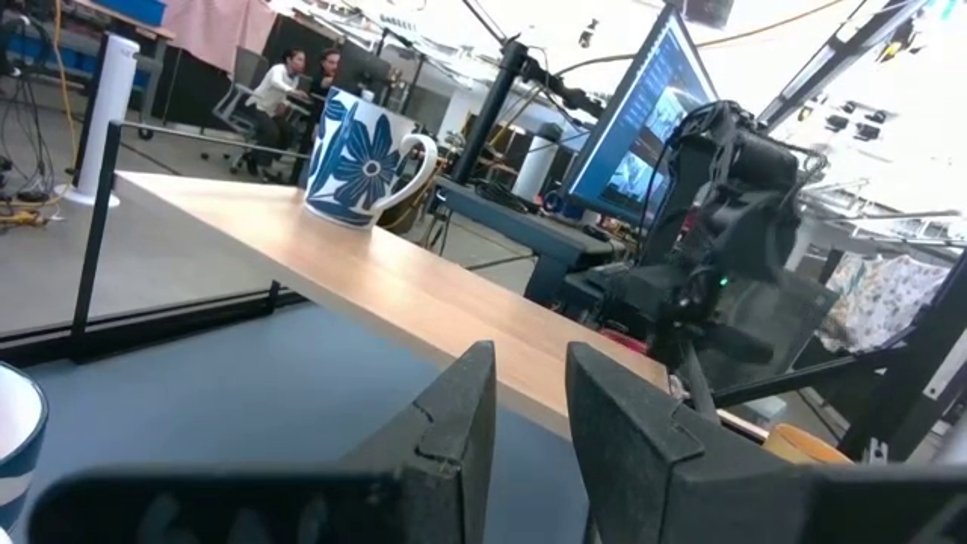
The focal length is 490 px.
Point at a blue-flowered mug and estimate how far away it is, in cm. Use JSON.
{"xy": [367, 138], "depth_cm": 41.9}
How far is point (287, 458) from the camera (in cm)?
34.9
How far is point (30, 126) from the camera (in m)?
3.39
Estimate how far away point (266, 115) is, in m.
3.64
